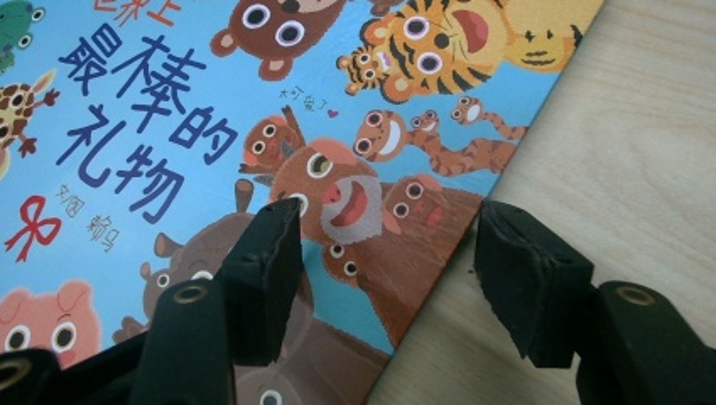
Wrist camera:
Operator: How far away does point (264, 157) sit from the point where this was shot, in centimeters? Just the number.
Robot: 14
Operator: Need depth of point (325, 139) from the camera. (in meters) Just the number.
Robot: 0.13
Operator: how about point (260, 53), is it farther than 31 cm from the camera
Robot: no
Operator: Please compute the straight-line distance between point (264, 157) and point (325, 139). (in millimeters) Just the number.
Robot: 24
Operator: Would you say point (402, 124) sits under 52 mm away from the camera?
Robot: no
